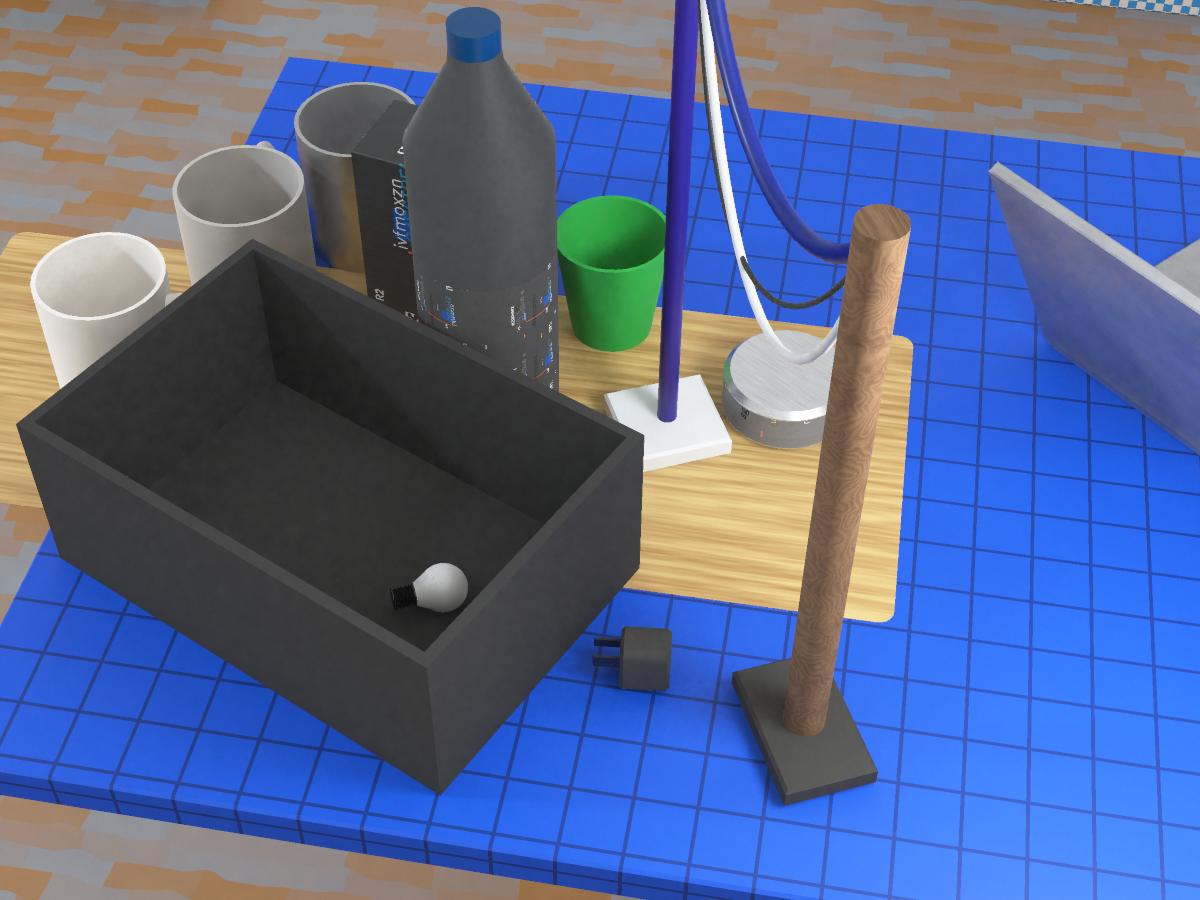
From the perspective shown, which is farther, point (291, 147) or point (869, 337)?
point (291, 147)

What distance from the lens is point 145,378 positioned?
1.102m

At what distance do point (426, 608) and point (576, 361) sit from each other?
236 mm

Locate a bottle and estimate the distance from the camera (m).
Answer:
(485, 205), 1.012 m

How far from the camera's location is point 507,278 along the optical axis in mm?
1055

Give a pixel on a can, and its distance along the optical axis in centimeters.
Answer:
(777, 391), 117.4 centimeters

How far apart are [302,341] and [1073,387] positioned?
0.521 metres

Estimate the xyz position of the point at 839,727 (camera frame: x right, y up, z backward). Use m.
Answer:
(0.136, -0.157, -1.019)

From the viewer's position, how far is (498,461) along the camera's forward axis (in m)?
1.122

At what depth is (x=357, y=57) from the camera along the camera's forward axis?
9.879 ft

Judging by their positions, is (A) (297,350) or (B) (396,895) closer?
(A) (297,350)

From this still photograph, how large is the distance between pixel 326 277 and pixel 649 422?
0.755 ft

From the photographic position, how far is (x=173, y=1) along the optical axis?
3121mm

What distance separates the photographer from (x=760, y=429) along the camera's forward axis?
1.174m

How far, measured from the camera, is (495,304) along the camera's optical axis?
1067 mm

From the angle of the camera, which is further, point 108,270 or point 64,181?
point 64,181

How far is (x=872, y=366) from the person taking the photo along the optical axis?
0.802m

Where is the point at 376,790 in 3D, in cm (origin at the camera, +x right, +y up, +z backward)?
(-12.5, -19.1, -100.6)

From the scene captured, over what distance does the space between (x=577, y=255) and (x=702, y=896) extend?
46.9 centimetres
